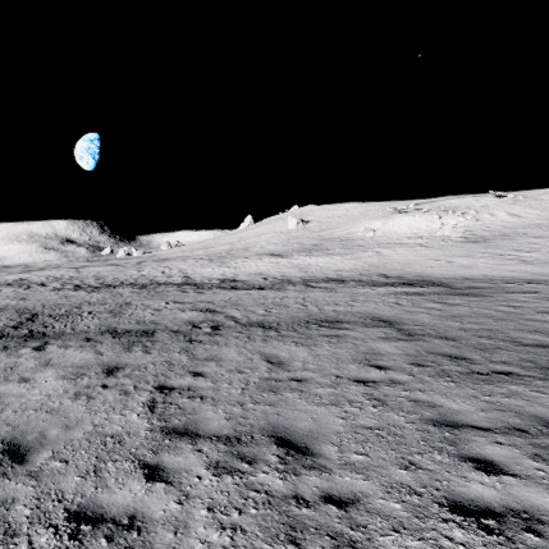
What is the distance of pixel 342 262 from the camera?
125ft

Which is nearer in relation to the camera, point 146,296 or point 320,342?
point 320,342

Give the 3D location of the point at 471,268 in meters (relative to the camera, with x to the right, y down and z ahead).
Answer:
(13.73, -0.33, 30.96)

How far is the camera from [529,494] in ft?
15.5

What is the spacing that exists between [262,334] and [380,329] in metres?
3.68

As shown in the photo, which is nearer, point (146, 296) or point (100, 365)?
point (100, 365)

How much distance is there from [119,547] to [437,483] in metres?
3.59

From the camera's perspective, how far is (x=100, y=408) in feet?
23.7

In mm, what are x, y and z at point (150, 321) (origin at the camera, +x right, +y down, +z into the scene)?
(-5020, 1939, 15880)

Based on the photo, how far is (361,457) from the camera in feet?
18.0

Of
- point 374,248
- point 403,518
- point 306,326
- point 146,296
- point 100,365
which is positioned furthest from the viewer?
point 374,248

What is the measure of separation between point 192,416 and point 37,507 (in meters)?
2.84

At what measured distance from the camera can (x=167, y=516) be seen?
424cm

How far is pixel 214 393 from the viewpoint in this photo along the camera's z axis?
7.94 metres

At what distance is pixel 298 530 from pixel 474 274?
27.1 metres

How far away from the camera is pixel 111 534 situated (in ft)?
12.9

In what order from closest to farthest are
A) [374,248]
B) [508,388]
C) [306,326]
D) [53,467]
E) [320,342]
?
[53,467] → [508,388] → [320,342] → [306,326] → [374,248]

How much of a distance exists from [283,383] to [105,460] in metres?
4.00

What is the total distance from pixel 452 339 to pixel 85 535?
10336mm

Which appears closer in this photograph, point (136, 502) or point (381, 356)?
point (136, 502)

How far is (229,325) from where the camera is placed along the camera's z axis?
14.6 metres

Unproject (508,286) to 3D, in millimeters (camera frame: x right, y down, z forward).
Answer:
(11690, 680, 22336)

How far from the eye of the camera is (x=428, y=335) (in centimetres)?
1224
